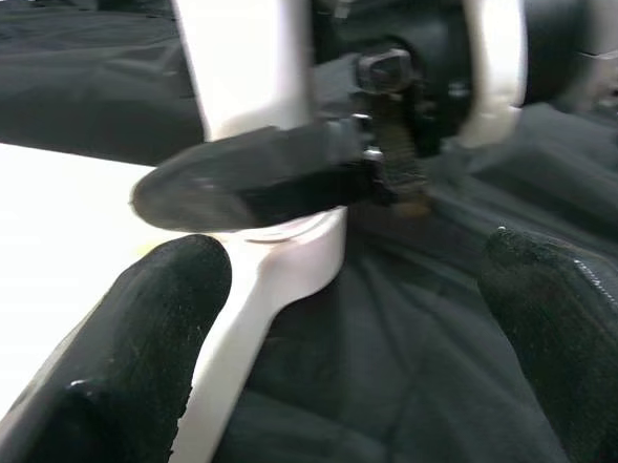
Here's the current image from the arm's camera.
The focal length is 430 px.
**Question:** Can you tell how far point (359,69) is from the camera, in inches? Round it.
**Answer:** In camera coordinates, point (359,69) has a depth of 4 inches.

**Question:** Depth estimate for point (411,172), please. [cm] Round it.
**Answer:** Seen from the camera, point (411,172) lies at a depth of 10 centimetres.

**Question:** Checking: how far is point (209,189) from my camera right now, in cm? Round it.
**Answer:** The distance between the lens and point (209,189) is 10 centimetres.

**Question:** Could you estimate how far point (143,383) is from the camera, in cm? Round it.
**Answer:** The depth of point (143,383) is 6 centimetres.

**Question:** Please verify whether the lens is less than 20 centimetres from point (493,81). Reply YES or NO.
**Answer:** YES

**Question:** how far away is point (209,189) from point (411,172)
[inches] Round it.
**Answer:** Taking depth into account, point (411,172) and point (209,189) are 2 inches apart.

